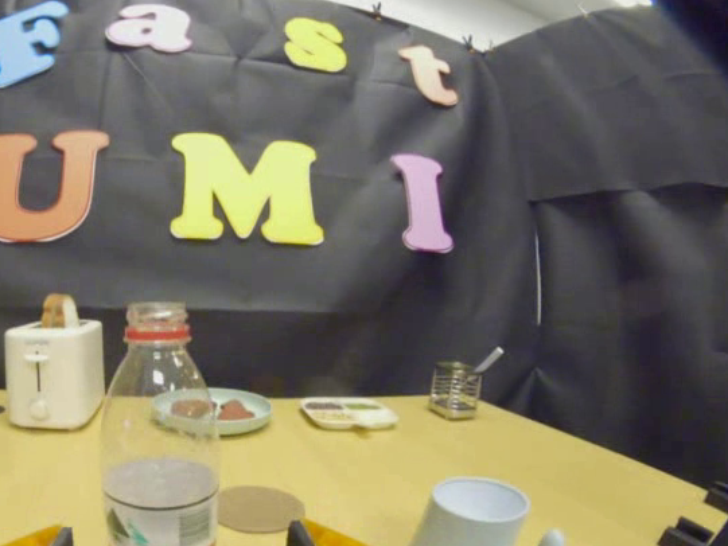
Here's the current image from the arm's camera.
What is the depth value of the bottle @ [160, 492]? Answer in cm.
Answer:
Approximately 14.9 cm.
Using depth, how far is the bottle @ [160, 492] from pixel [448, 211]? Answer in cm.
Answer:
Approximately 114.4 cm.
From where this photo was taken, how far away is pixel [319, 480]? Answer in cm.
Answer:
Approximately 45.8 cm.
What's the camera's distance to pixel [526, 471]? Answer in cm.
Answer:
Approximately 53.6 cm.
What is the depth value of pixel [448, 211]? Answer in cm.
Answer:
Approximately 119.9 cm.
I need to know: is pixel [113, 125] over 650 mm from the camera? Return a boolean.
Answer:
True
